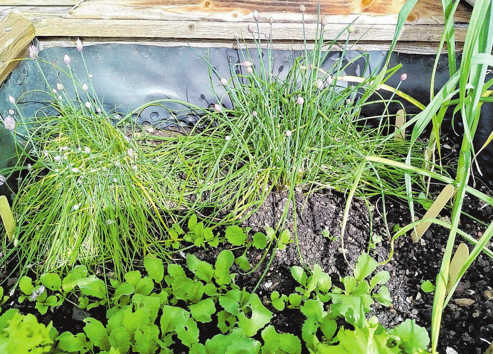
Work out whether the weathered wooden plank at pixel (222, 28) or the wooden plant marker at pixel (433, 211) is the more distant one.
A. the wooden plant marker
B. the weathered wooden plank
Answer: B.
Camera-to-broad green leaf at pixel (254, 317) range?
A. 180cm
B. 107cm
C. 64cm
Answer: C.
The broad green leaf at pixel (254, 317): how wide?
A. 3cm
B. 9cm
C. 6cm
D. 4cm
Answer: D.
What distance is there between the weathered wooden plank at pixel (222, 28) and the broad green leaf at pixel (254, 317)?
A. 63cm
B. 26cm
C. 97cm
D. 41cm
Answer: A.
